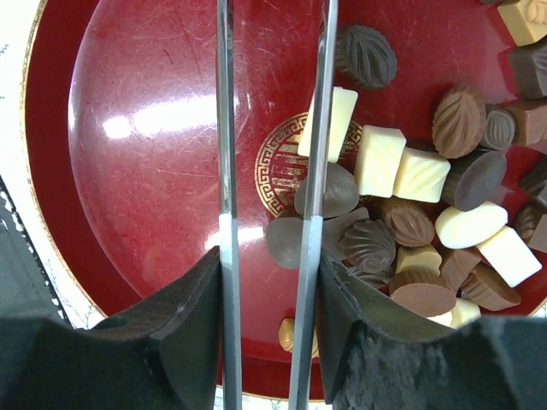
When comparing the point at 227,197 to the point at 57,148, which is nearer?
the point at 227,197

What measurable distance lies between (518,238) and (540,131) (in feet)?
0.197

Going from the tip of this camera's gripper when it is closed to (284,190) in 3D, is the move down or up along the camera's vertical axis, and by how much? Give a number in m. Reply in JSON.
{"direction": "up", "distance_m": 0.029}

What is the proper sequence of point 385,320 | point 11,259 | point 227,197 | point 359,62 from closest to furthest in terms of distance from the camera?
point 385,320 → point 227,197 → point 359,62 → point 11,259

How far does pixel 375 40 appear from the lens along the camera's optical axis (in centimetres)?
17.2

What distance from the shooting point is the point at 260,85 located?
0.635 ft

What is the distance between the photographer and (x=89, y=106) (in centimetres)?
19.8

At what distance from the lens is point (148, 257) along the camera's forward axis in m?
0.232

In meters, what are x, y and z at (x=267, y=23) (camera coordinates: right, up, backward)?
(-0.003, 0.090, -0.183)

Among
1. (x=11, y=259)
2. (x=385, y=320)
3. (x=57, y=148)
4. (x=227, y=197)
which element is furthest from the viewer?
(x=11, y=259)

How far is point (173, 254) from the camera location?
231mm

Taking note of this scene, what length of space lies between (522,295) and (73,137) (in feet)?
0.907

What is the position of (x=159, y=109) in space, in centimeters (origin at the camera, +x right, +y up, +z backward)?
(-6.1, 5.1, -19.8)

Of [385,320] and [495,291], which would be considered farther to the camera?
[495,291]

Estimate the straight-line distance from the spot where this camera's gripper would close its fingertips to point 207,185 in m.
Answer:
0.081

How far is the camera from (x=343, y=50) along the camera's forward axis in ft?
0.574

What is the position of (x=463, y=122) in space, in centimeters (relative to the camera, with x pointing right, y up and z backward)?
(9.1, 3.9, -17.7)

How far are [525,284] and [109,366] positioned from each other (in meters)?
0.247

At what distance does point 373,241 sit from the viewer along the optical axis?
0.634ft

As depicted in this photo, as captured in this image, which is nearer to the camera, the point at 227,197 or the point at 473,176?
the point at 227,197

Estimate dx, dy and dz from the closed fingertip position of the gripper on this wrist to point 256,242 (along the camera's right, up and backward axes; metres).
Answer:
(-0.009, -0.003, -0.077)

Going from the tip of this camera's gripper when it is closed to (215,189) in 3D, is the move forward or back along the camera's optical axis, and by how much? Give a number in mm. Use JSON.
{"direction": "forward", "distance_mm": 65}

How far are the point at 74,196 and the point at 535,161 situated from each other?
261 millimetres

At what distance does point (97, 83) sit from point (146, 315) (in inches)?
6.22

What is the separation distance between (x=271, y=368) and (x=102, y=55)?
0.716 feet

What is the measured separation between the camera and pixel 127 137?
0.204 metres

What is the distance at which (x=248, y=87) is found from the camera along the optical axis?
0.635 ft
